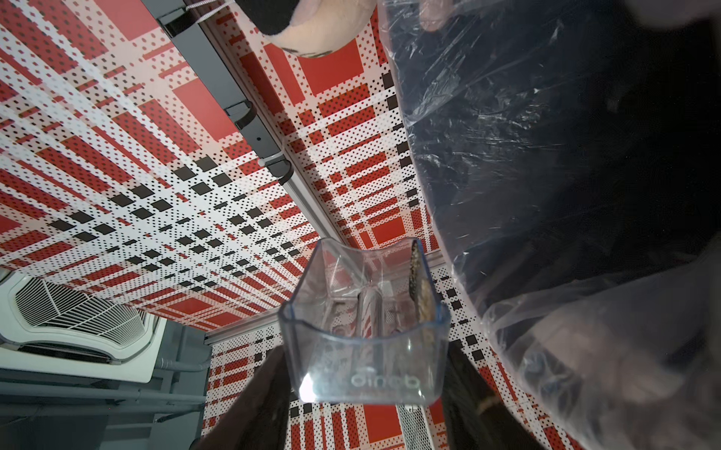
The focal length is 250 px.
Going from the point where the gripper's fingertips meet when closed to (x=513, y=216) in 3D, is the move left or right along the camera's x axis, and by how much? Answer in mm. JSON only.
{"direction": "right", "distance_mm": 120}

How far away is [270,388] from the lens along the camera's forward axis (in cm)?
7.6

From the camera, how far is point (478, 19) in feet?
0.564

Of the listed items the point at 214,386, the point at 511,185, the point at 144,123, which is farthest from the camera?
the point at 214,386

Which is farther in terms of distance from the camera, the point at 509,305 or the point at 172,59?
the point at 172,59

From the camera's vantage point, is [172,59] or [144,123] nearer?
[172,59]

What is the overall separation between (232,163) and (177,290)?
0.383 metres

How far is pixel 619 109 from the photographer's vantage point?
17.6 centimetres

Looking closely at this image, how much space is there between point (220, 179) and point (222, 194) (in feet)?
0.097

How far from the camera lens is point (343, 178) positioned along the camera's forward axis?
445mm

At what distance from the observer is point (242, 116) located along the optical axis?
0.278m

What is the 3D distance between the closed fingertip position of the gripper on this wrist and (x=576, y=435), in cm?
8.7

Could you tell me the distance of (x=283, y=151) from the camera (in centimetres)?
33.9

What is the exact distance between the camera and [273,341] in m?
0.732

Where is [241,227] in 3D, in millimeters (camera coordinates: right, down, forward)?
(-225, 11, 467)

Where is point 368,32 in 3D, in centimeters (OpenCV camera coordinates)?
(0.6, -21.1, 30.2)

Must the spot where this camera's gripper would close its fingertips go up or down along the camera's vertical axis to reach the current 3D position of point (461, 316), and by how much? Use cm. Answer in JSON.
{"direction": "down", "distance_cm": 16.8}

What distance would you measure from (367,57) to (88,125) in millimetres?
336

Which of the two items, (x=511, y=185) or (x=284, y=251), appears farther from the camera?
(x=284, y=251)

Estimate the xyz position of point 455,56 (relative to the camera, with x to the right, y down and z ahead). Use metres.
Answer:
(0.069, -0.115, 0.189)

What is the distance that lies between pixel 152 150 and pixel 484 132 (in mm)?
394

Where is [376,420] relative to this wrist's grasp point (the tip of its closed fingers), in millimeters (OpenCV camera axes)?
(29, 359, 460)

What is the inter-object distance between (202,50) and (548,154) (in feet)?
1.034

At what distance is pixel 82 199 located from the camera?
35.4 cm

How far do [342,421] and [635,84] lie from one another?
69.6 centimetres

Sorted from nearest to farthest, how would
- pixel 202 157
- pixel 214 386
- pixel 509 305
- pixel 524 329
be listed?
pixel 524 329
pixel 509 305
pixel 202 157
pixel 214 386

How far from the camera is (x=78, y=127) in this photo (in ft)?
0.947
